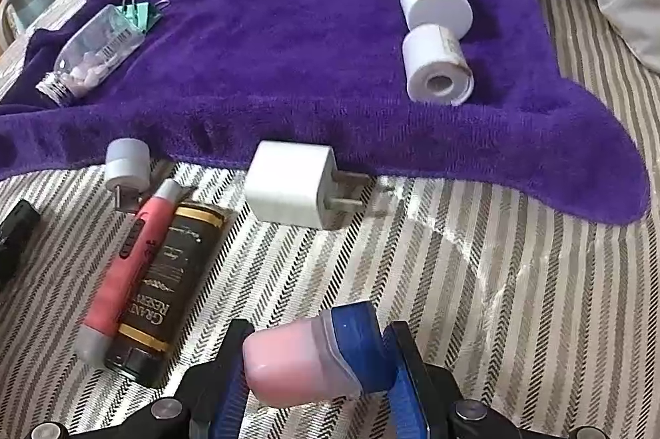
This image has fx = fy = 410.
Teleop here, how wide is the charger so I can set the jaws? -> around 33 millimeters
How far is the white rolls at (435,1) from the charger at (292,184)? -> around 124 millimeters
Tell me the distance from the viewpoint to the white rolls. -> around 178 millimeters
